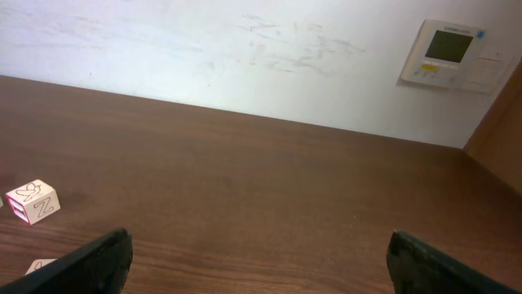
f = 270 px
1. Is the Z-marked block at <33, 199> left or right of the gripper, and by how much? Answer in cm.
Left 23.2 centimetres.
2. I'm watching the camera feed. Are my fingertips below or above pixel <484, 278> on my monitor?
Above.
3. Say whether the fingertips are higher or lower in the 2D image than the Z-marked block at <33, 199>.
Lower.
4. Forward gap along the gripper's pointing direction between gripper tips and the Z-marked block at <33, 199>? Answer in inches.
5.8 inches.
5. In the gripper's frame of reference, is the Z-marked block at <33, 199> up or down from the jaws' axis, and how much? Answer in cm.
Down 9.0 centimetres.
